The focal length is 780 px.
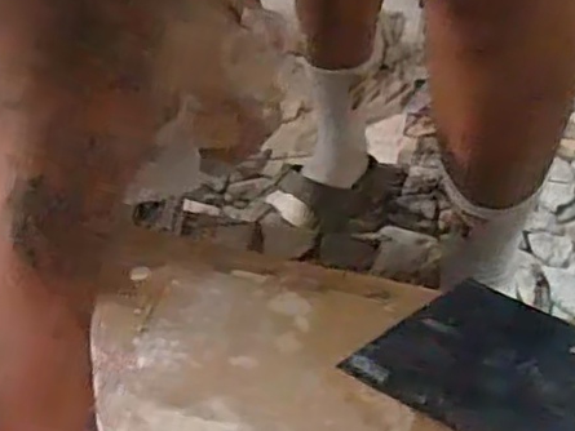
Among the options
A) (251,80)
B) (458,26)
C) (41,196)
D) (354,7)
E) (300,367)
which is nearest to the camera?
(41,196)

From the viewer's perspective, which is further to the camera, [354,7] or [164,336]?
[354,7]

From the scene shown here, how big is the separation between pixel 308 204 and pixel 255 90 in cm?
46.4

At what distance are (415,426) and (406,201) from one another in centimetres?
70.3

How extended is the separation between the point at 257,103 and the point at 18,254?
0.918ft

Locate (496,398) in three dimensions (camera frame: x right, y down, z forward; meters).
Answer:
(0.119, 0.104, 0.432)

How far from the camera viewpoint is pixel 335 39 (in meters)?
0.865

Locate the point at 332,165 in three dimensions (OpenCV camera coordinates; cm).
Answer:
(6.0, -6.5, 102.1)

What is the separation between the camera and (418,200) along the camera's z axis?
3.570 ft

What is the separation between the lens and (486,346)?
456mm

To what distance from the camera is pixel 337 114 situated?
1026 millimetres

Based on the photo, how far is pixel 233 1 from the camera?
61.8cm

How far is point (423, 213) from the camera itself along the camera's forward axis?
3.523 ft

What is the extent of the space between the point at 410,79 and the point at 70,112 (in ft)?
3.990

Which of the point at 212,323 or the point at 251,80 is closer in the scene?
the point at 212,323

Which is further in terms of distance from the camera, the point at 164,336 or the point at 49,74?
the point at 164,336

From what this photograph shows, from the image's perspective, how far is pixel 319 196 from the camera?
1018 mm

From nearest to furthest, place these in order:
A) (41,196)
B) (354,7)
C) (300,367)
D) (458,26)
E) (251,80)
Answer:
(41,196) < (458,26) < (300,367) < (251,80) < (354,7)

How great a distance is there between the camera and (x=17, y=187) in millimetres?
314

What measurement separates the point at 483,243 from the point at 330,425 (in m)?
0.294

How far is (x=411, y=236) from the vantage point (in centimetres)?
103.1

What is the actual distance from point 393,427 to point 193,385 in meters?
0.120

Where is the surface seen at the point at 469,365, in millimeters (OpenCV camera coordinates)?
(107, 89, 448)
